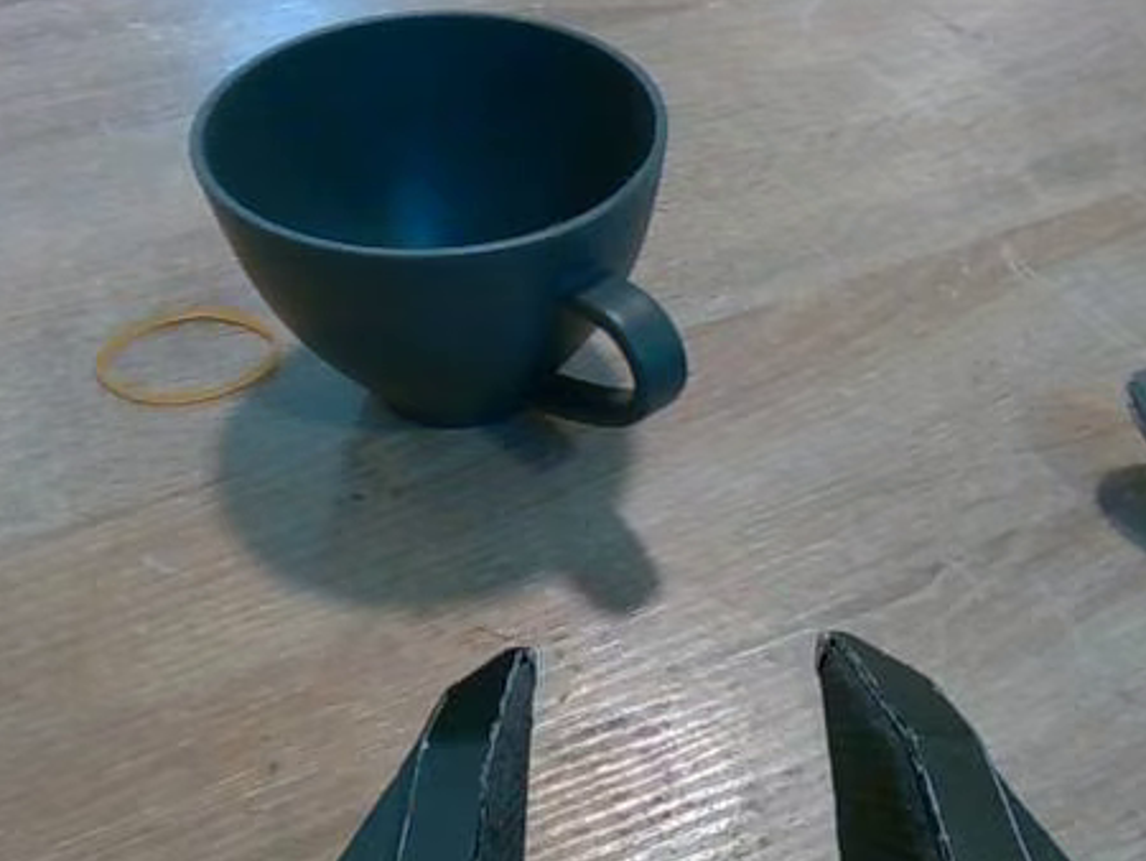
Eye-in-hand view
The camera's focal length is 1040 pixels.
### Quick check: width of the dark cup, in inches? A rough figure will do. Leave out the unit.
3

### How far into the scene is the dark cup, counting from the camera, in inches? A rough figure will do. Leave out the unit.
10

